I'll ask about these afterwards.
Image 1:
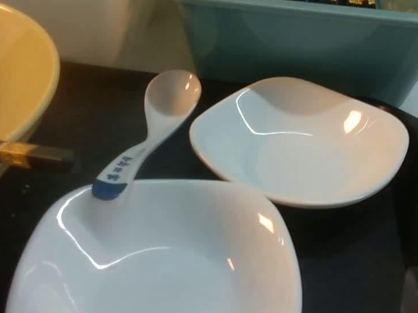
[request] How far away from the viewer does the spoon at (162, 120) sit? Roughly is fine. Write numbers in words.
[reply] Thirty-eight centimetres
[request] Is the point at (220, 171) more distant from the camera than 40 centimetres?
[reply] No
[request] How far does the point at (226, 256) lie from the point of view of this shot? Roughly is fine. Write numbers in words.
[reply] Twenty-eight centimetres
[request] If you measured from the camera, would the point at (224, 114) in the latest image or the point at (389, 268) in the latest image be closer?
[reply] The point at (389, 268) in the latest image
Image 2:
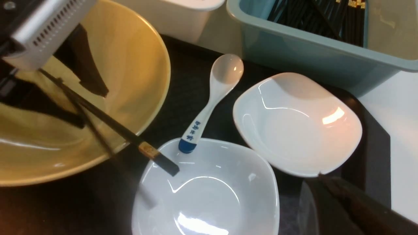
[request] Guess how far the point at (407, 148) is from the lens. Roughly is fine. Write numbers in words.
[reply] Thirty-six centimetres
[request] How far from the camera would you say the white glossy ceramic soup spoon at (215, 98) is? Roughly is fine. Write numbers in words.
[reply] Thirty-seven centimetres
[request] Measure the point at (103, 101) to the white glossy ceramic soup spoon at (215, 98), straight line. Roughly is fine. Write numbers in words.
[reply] Thirteen centimetres
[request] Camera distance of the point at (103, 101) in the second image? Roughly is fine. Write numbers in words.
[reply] Thirty-four centimetres
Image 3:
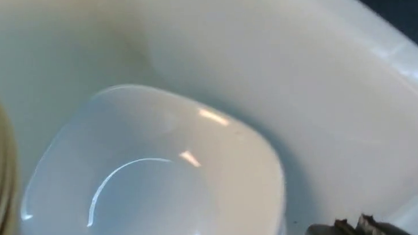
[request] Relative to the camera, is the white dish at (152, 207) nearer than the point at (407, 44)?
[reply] No
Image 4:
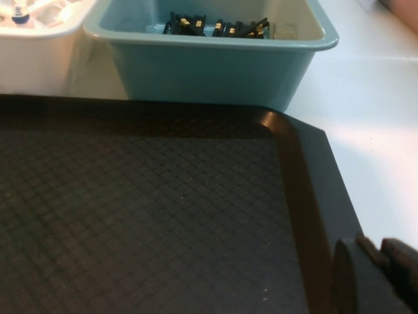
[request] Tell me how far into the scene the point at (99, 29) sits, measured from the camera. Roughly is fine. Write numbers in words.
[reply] Thirty-six centimetres
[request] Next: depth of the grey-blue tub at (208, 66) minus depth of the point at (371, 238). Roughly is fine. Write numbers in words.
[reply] Eight centimetres
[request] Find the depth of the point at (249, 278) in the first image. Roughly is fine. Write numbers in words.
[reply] Twenty-six centimetres
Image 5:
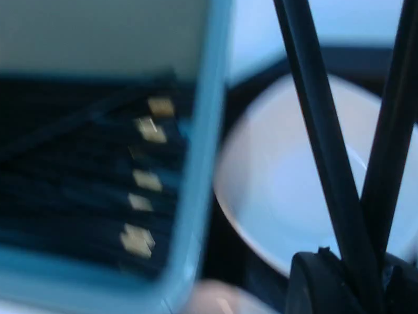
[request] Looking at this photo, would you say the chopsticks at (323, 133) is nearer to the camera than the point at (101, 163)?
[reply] Yes
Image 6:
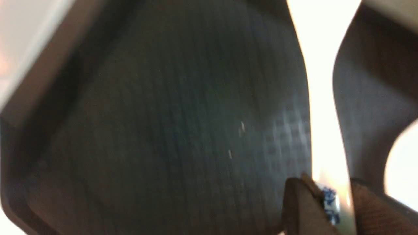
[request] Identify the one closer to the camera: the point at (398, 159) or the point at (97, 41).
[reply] The point at (398, 159)
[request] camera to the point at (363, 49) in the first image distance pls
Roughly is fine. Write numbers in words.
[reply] Thirty-seven centimetres
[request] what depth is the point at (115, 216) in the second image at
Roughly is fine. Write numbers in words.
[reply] Twenty-eight centimetres
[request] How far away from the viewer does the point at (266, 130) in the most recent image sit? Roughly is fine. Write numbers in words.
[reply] Twenty-six centimetres
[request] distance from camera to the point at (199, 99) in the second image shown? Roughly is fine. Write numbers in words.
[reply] Thirty-seven centimetres
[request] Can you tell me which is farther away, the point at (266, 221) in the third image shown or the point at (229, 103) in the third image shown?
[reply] The point at (229, 103) in the third image shown
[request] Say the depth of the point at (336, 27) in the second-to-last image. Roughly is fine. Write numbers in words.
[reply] Forty-four centimetres
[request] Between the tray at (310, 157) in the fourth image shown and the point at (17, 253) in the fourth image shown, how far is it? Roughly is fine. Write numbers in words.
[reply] Twenty-three centimetres
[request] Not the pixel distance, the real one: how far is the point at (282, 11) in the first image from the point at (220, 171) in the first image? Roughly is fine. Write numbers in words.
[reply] Twelve centimetres
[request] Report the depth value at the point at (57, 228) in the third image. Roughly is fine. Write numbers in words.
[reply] Twenty-seven centimetres
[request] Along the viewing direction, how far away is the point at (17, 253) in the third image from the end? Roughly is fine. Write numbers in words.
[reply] Twenty-seven centimetres
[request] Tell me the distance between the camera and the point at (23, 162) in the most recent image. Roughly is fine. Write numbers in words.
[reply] Twenty-eight centimetres
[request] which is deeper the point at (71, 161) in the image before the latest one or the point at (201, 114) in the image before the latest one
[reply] The point at (71, 161) in the image before the latest one
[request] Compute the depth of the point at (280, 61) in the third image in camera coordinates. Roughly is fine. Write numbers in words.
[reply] Twenty-seven centimetres
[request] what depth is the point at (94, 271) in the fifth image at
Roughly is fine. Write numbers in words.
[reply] Thirty-two centimetres
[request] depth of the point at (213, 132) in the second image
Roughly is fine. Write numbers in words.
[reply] Thirty-five centimetres
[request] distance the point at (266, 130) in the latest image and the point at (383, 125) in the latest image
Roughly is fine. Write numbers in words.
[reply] Ten centimetres
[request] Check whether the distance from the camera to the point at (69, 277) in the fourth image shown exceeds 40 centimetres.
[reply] No
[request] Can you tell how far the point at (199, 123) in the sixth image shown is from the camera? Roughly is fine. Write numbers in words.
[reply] Twenty-seven centimetres
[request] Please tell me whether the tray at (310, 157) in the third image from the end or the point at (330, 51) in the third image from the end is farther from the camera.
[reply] The point at (330, 51) in the third image from the end
